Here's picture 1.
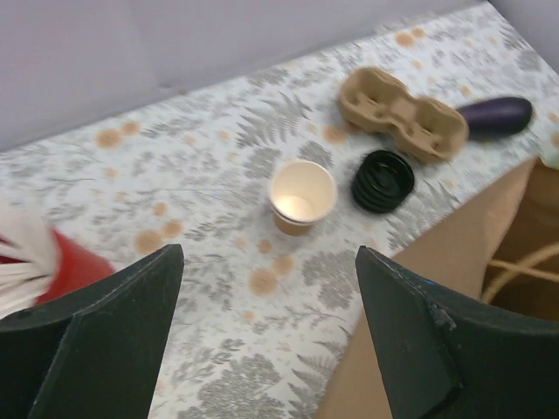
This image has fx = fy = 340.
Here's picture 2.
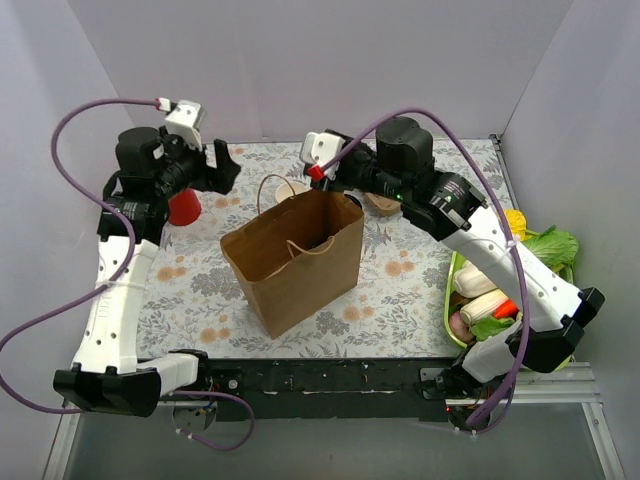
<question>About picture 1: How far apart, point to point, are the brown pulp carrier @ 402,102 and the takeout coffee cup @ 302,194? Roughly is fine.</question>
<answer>0.24 m.</answer>
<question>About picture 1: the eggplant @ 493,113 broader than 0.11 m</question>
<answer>No.</answer>
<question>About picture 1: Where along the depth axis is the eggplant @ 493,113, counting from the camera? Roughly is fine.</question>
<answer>0.56 m.</answer>
